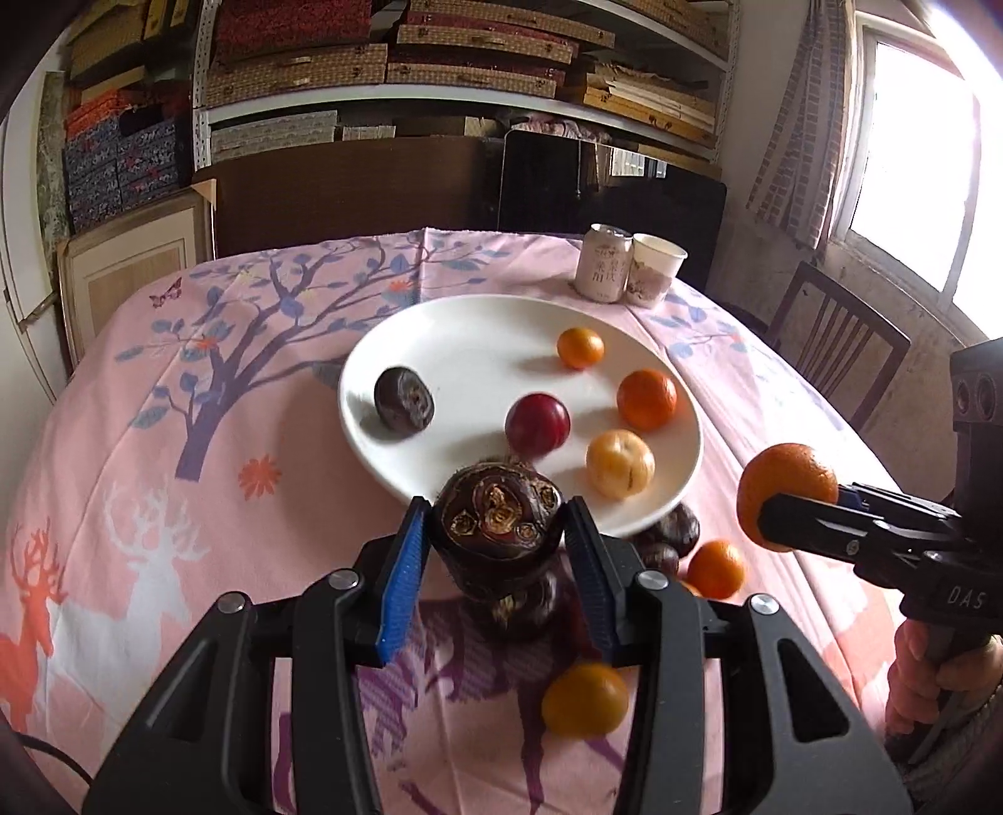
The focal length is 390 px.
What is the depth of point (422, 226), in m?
1.061
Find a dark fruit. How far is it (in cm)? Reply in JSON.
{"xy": [405, 405], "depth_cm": 22.6}
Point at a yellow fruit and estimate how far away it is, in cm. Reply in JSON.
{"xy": [587, 703], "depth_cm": 12.0}
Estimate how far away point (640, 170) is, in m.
1.065
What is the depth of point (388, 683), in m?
0.142
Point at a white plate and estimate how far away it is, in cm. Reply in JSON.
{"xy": [482, 352], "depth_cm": 33.1}
